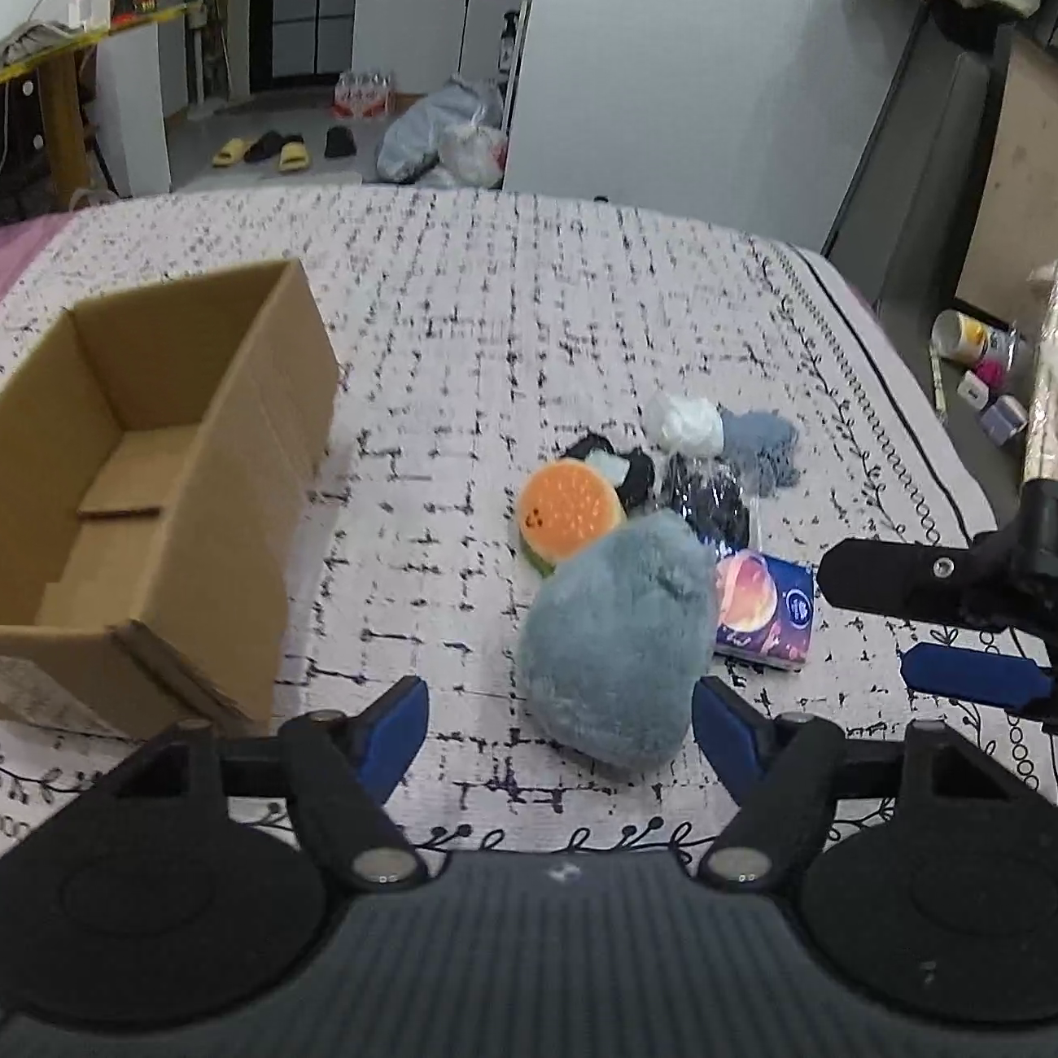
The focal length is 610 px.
Query: Should a rope on the cardboard box @ (x=107, y=526) be pulled rightwards to centre it in the frame?
Result: yes
Query: If this photo were placed immediately to the right of another photo, would the cardboard box @ (x=107, y=526) be closer to the join than to this photo's outer edge?
Result: yes
